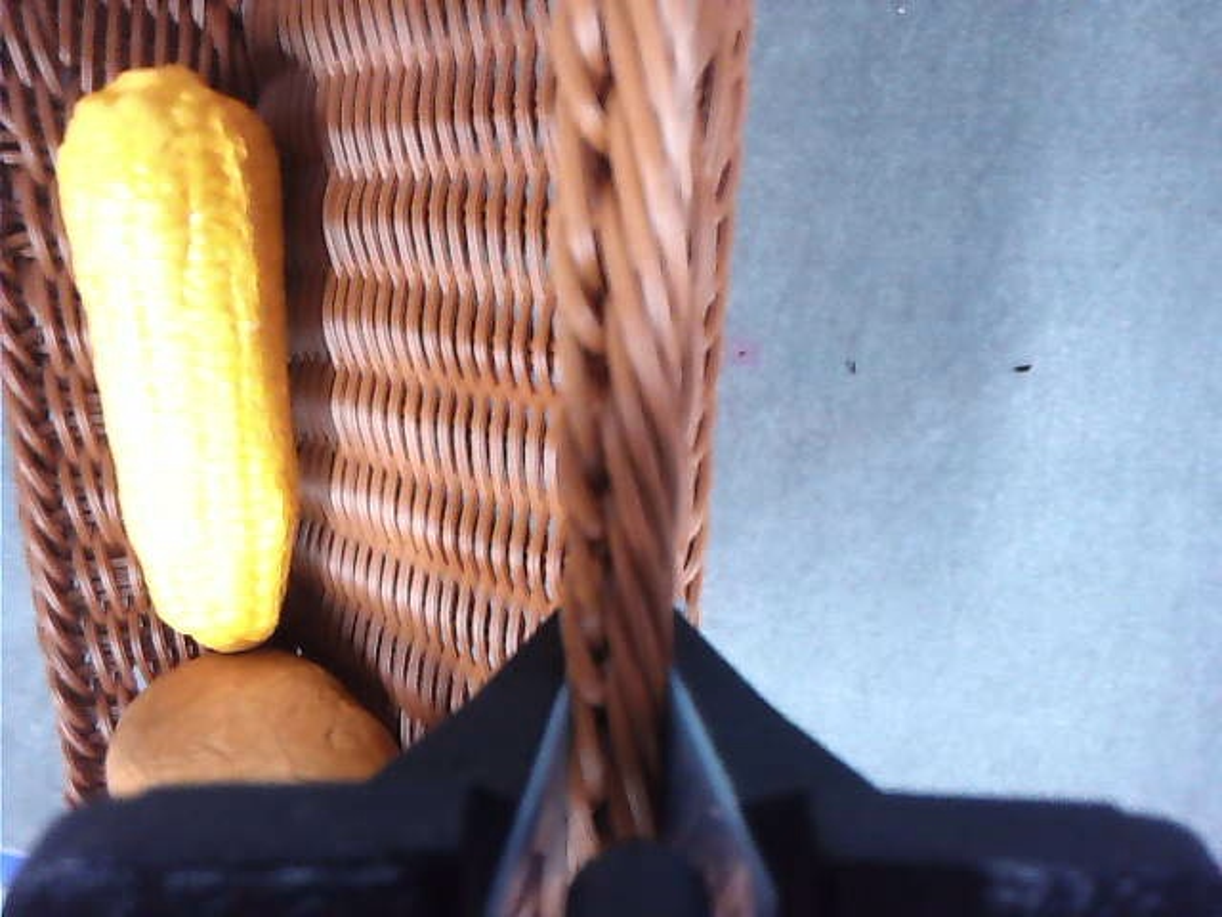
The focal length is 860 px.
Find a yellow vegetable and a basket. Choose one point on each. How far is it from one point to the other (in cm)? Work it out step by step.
Yellow vegetable: pixel (167, 163), depth: about 18.5 cm
Basket: pixel (413, 113), depth: about 18.6 cm
Difference across the image: about 5.4 cm
Depth difference = 18.6 - 18.5 = 0.1 cm
Distance = sqrt(difference across the image^2 + depth difference^2) = sqrt(5.4^2 + 0.1^2) = 5.4 cm
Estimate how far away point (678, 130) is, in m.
0.093
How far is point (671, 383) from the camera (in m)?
0.100
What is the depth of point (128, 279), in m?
0.189
